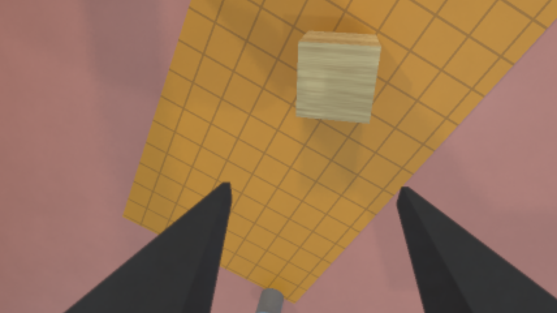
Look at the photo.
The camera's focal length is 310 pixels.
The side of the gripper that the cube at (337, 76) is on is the right.
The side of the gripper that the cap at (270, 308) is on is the left.
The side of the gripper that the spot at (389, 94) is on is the right.
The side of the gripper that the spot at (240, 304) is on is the left.
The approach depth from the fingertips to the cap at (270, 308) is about 7.1 cm.
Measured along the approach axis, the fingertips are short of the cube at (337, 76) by 7.3 cm.
